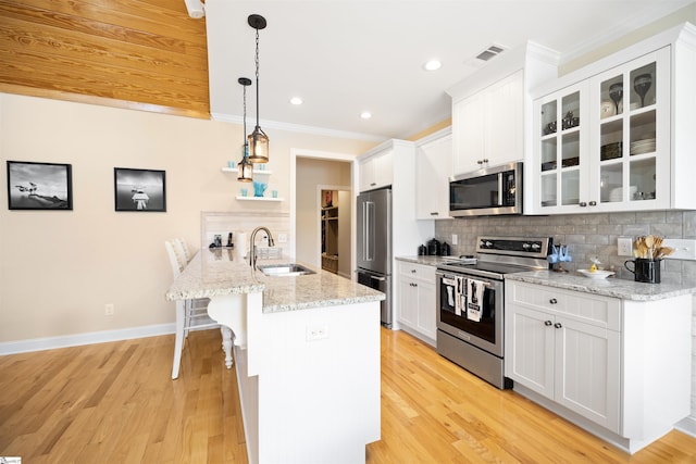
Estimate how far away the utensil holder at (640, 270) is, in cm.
186.1
